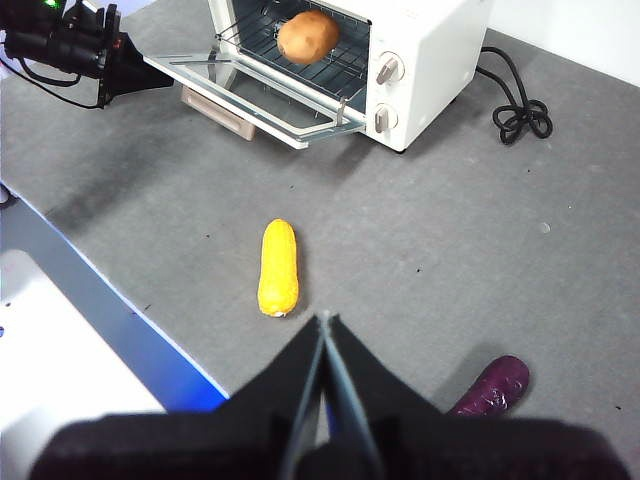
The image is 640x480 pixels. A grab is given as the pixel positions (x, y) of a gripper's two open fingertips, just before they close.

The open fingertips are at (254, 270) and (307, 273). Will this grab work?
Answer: Yes

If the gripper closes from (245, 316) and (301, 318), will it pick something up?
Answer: No

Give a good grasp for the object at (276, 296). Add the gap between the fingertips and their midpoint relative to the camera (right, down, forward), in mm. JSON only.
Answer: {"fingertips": [[255, 270], [305, 269]], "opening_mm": 62, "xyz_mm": [-58, 39, 549]}

